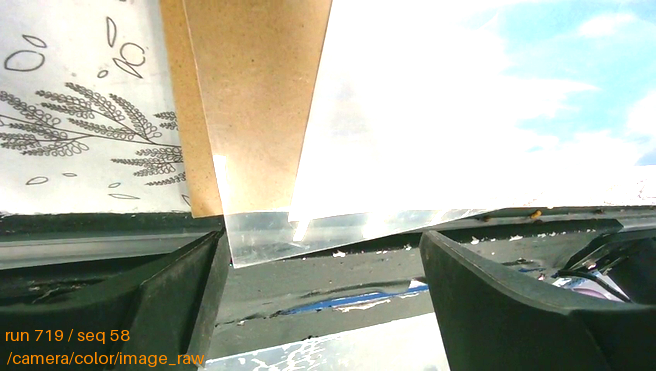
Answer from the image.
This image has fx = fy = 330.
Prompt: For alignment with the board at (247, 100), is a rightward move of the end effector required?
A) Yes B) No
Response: B

